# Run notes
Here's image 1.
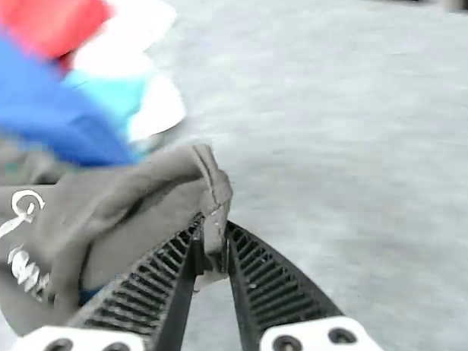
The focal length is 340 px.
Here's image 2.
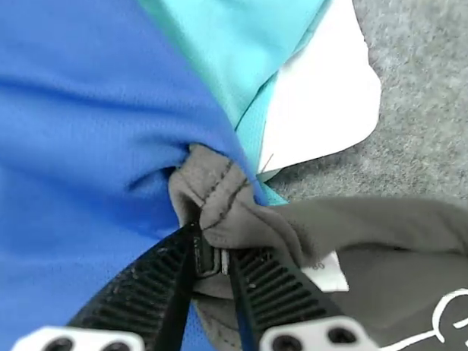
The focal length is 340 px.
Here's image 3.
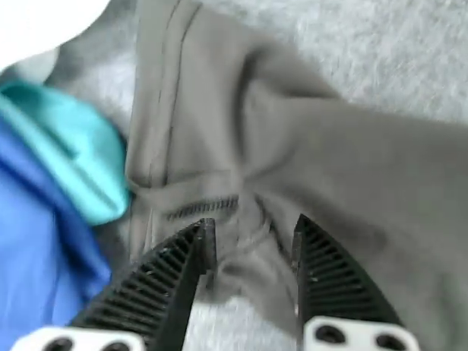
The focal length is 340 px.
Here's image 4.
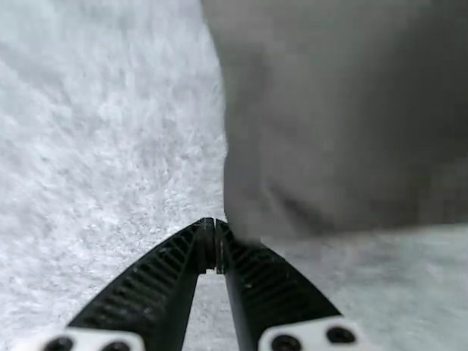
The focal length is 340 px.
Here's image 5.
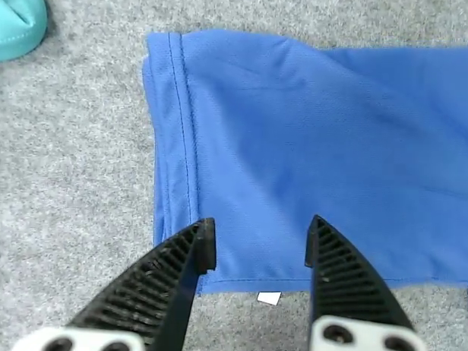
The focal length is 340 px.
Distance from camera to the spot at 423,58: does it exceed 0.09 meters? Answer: yep
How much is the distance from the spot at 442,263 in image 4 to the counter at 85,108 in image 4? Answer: Going straight from the spot at 442,263 in image 4 to the counter at 85,108 in image 4 covers 0.182 meters.
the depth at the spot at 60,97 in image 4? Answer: The spot at 60,97 in image 4 has a depth from the camera of 0.135 meters.
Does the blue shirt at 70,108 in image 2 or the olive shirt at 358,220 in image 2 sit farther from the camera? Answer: As for the blue shirt at 70,108 in image 2 and the olive shirt at 358,220 in image 2, the farther away is the olive shirt.
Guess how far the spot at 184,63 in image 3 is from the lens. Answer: Relative to the camera, the spot at 184,63 in image 3 sits at a depth of 0.131 meters.
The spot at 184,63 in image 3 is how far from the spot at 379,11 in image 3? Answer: distance from the spot at 379,11 in image 3 to the spot at 184,63 in image 3 is roughly 0.080 meters
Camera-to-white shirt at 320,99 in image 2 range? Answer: The white shirt at 320,99 in image 2 has a depth from the camera of 0.124 meters.
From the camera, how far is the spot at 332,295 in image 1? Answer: The spot at 332,295 in image 1 has a depth from the camera of 0.339 meters.
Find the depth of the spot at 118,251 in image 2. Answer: The range from the camera to the spot at 118,251 in image 2 is 0.130 meters.
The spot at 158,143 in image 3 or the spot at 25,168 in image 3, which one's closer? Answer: Weighing the spot at 25,168 in image 3 against the spot at 158,143 in image 3 for camera distance, the nearer is the spot at 25,168 in image 3.
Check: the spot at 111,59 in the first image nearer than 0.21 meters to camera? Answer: nope
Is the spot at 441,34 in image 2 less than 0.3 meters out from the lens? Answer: yep
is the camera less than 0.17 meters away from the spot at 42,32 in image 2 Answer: yep
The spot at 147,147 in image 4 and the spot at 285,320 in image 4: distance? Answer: Between the spot at 147,147 in image 4 and the spot at 285,320 in image 4, the distance is 0.092 meters.
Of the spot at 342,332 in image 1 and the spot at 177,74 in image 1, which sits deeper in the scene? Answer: Of the spot at 342,332 in image 1 and the spot at 177,74 in image 1, the more remote from the camera is the spot at 177,74 in image 1.
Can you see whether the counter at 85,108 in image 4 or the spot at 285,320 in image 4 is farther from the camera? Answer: Of the counter at 85,108 in image 4 and the spot at 285,320 in image 4, the more distant from the viewpoint is the counter at 85,108 in image 4.
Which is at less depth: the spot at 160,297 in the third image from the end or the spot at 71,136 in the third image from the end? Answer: From the camera's viewpoint, the closer of the spot at 160,297 in the third image from the end and the spot at 71,136 in the third image from the end is the spot at 160,297 in the third image from the end.
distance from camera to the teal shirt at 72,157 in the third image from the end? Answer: The image puts the teal shirt at 72,157 in the third image from the end at a depth of 0.133 meters.
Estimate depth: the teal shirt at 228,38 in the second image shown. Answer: The teal shirt at 228,38 in the second image shown lies at roughly 0.116 meters from the camera.
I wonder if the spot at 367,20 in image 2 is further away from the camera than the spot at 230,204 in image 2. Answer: yep
